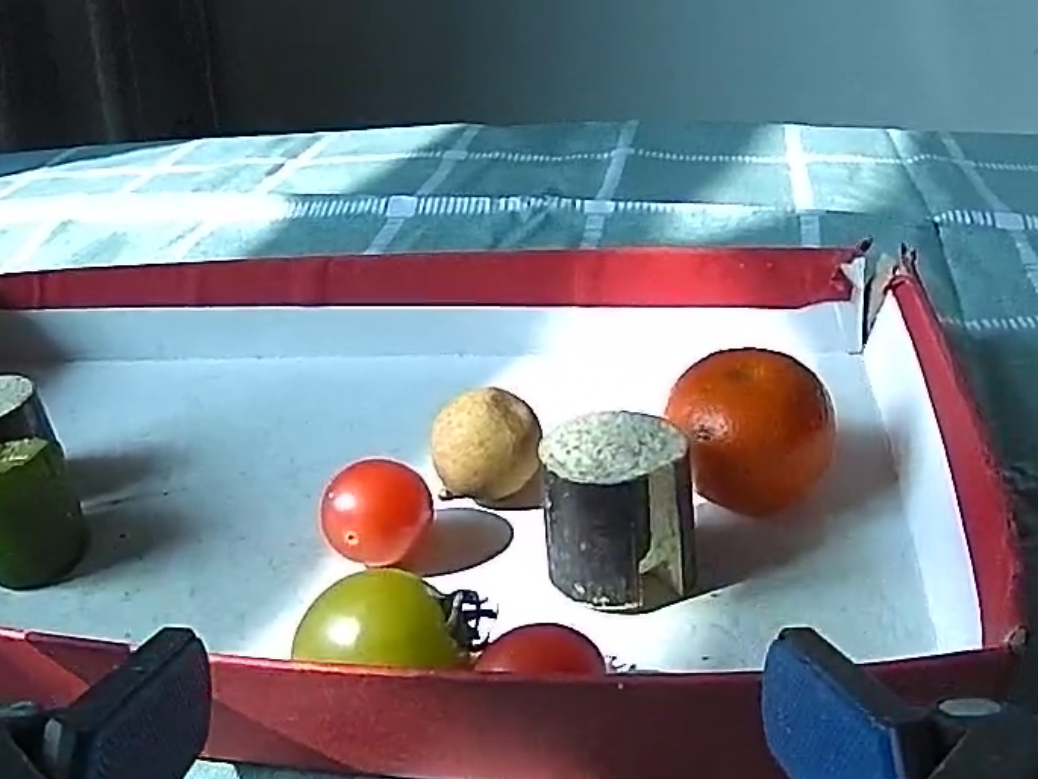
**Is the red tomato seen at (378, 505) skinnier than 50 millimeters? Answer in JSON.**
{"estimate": true}

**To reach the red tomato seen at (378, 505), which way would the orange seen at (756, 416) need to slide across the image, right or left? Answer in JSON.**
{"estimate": "left"}

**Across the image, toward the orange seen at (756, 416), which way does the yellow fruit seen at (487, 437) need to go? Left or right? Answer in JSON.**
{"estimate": "right"}

